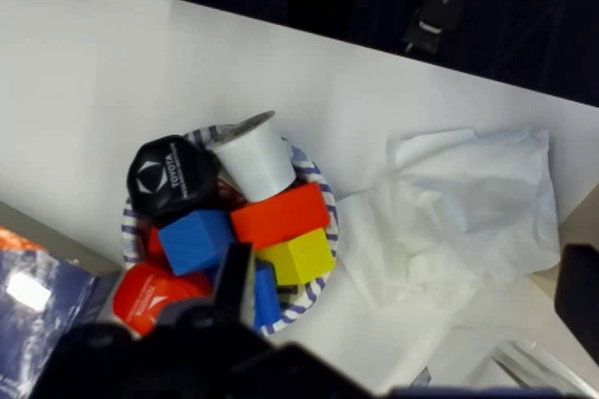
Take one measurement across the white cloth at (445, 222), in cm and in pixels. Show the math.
Real size ≈ 12.8 cm
Edge pixels: (435, 133), (456, 307)
Size in pixels = √((456 - 435)² + (307 - 133)²) = 175 px
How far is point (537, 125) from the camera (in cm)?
43.0
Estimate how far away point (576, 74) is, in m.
1.212
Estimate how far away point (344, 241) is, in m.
0.420
